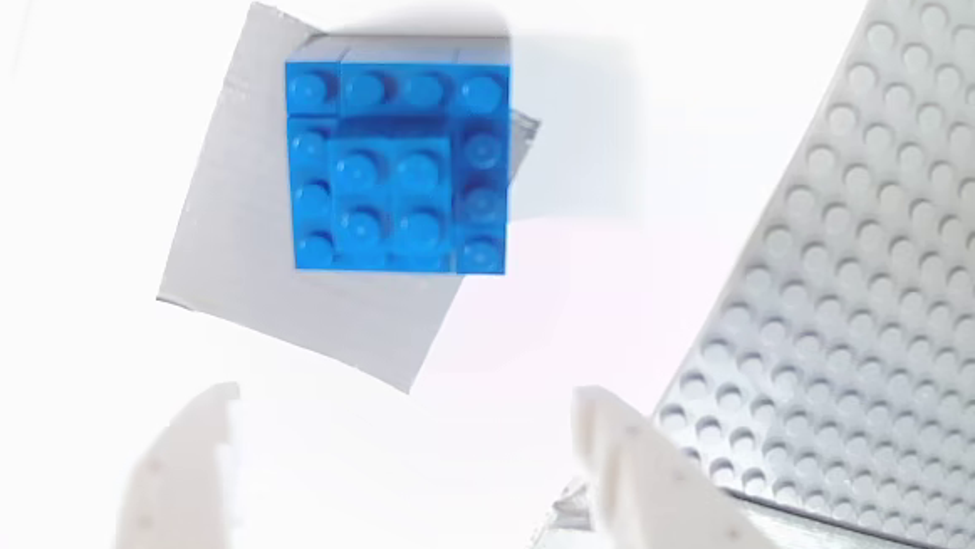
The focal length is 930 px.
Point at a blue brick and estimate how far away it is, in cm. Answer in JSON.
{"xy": [398, 148], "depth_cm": 12.4}
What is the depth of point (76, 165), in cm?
15.4
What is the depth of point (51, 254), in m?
0.161
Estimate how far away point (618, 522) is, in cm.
9.1
